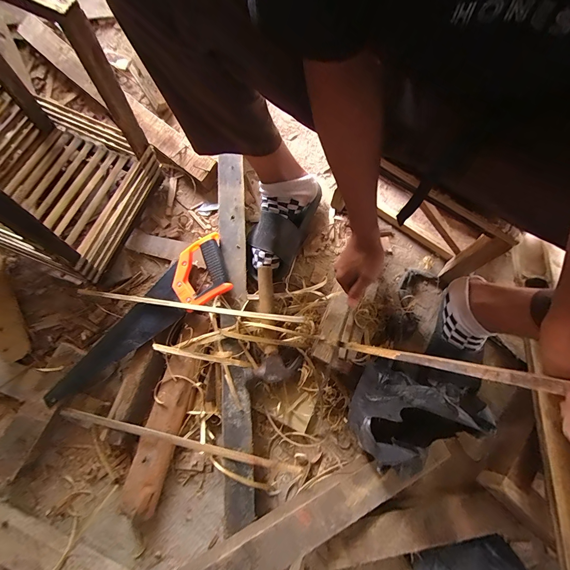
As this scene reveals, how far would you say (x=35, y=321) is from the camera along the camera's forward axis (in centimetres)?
64.2

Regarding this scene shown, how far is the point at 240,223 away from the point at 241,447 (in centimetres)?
43.7

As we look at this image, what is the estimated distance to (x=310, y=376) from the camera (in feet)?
1.921

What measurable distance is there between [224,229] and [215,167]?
0.174 m

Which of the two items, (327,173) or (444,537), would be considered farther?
(327,173)

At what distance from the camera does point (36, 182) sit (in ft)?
2.166

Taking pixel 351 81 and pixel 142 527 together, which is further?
pixel 142 527

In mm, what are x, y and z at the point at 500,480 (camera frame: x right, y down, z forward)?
(357, 324, 498)

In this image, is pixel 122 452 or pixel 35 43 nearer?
pixel 122 452

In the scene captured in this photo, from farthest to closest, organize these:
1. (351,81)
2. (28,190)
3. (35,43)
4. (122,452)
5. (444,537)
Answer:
(35,43), (28,190), (122,452), (444,537), (351,81)

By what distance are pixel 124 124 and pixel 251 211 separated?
0.974ft

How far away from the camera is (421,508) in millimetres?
534

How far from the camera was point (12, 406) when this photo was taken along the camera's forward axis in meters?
0.598

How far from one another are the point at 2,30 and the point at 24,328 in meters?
0.769

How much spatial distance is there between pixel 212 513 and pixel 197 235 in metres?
0.568

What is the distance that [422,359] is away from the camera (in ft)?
1.112

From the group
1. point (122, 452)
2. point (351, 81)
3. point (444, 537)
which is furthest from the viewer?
point (122, 452)

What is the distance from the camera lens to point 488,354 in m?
0.644

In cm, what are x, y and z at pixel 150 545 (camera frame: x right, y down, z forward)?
(-24.6, 47.6, 55.0)

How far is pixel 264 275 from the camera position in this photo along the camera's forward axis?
1.951 feet

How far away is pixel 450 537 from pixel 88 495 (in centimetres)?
65.8

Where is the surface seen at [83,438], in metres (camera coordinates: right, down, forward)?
(-0.398, 0.302, 0.592)

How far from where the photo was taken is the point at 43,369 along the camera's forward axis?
579mm
